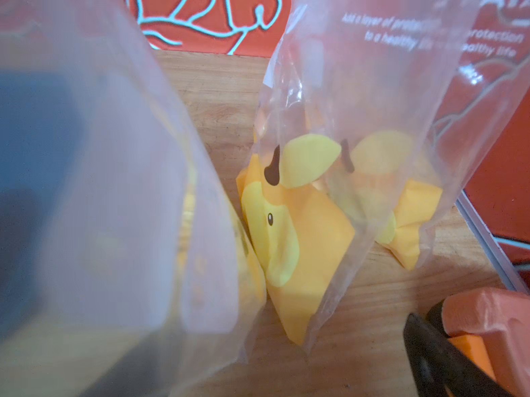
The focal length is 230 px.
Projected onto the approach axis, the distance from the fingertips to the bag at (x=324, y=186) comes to 30 mm.
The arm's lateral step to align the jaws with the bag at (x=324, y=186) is 13 mm right.
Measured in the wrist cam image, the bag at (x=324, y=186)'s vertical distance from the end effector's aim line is 47 mm up.
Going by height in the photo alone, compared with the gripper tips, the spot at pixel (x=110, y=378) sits lower.
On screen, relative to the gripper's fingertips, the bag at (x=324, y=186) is higher.
